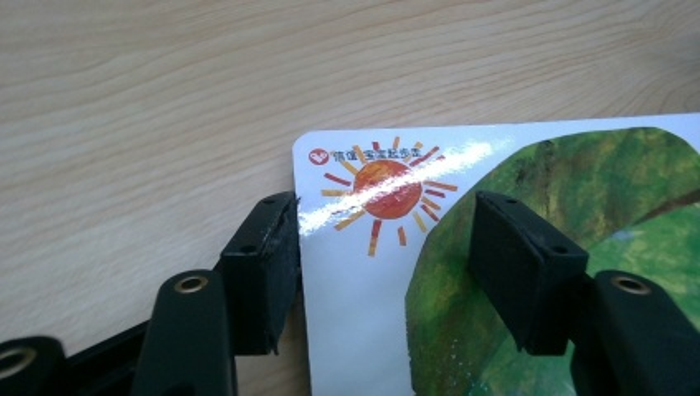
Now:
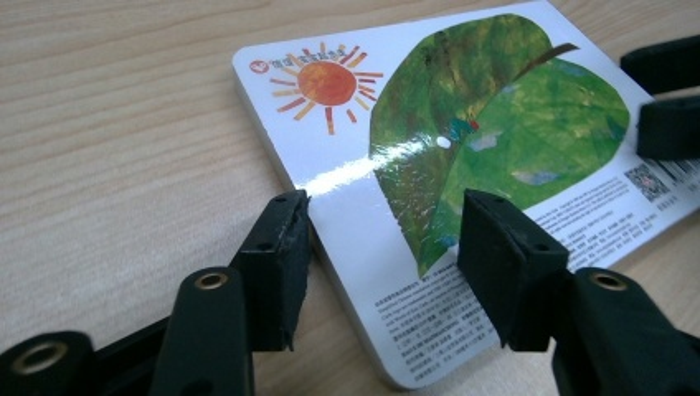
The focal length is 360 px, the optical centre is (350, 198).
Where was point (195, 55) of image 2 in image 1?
[368, 37]
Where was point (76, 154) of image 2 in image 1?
[304, 108]
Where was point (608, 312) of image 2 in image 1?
on the gripper
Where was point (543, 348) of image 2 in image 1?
on the gripper
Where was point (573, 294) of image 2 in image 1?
on the gripper
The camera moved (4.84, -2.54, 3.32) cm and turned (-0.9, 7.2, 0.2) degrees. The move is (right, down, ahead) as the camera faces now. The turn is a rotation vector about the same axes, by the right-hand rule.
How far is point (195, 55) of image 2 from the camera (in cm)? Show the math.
Match in image 1: (368, 37)
Lens distortion: small
Without the rotation = (368, 37) rotated by (0.9, -7.2, -0.2) degrees = (322, 30)
Disparity in x = 322 - 195 = 127 px
Pixels from centre = 322 - 350 = -28 px
Depth = (focal length * move right - pixels from centre * move ahead) / disparity = (360 * 4.84 - (-28) * 3.32) / 127 = (1742.4 - (-92.96)) / 127 = 1835.36 / 127 = 14.5 cm
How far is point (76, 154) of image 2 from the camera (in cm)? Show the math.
Match in image 1: (304, 108)
Lens distortion: small
Without the rotation = (304, 108) rotated by (0.9, -7.2, -0.2) degrees = (256, 100)
Disparity in x = 256 - 76 = 180 px
Pixels from centre = 256 - 350 = -94 px
Depth = (focal length * move right - pixels from centre * move ahead) / disparity = (360 * 4.84 - (-94) * 3.32) / 180 = (1742.4 - (-312.08)) / 180 = 2054.48 / 180 = 11.4 cm
